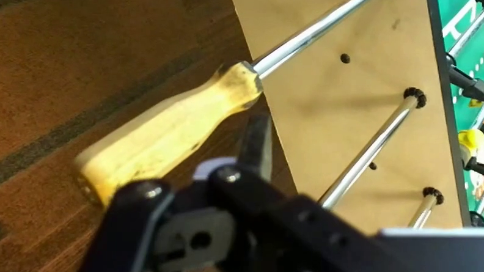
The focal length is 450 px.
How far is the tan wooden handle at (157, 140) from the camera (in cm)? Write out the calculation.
Physical span ≈ 12.4 cm
Edge pixels: (83, 187), (258, 79)
Apparent span = √((258 - 83)² + (187 - 79)²) = 206 px
Distance from the camera = focal length · physical span / apparent span = 450 · 12.4 / 206 = 27.1 cm
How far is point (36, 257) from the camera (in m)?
1.06
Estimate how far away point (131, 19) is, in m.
1.18
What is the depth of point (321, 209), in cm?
9.4
